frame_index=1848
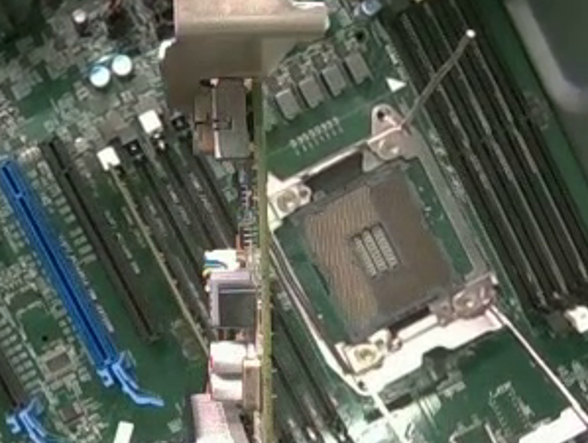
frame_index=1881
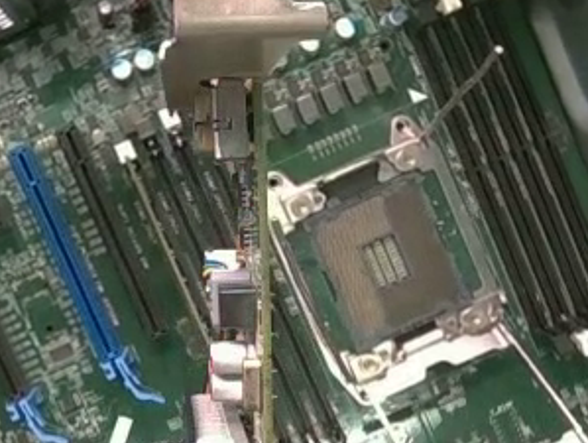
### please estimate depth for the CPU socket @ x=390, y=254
0.319 m

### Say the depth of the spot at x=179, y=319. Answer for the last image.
0.306 m

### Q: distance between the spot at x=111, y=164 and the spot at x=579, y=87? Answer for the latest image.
0.187 m

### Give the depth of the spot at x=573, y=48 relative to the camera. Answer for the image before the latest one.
0.309 m

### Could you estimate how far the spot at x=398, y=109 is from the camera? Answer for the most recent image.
0.320 m

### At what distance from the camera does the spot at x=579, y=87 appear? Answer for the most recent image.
0.324 m

